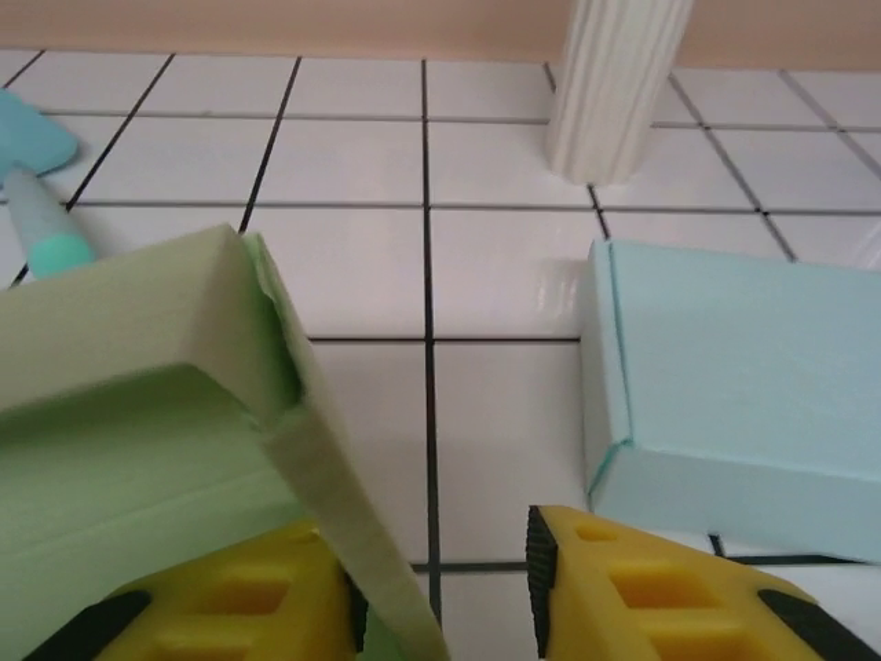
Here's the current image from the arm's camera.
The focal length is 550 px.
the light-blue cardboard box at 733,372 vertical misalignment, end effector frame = Down: 2 cm
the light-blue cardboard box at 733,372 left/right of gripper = Right
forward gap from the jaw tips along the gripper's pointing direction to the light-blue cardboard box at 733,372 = 9 cm
